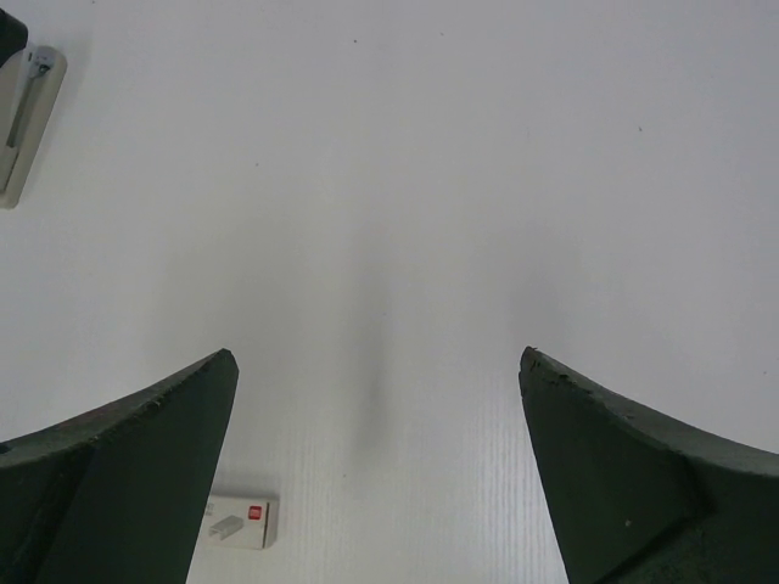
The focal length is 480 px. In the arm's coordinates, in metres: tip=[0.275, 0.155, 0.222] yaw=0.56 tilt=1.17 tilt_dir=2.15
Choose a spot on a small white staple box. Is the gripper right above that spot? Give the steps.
Small white staple box: at (236, 522)
Going straight down, the gripper lands at: (393, 405)
Error right in the image: about -0.105 m
Error up in the image: about -0.078 m
Image right, in the arm's axes = (cos(yaw), sin(yaw)) = (cos(0.56), sin(0.56)) = (0.847, 0.531)
Image up, in the arm's axes = (-sin(yaw), cos(yaw)) = (-0.531, 0.847)
Move = error right * image right + error up * image up = -0.105 * (0.847, 0.531) + (-0.078) * (-0.531, 0.847) = (-0.048, -0.122) m
Goal = tip + move = (0.275, 0.155) + (-0.048, -0.122) = (0.227, 0.033) m
Length of the move = sqrt((-0.048)^2 + (-0.122)^2) = 0.131 m
Lined up (within 0.02 m)? 0.131 >= 0.02, so no
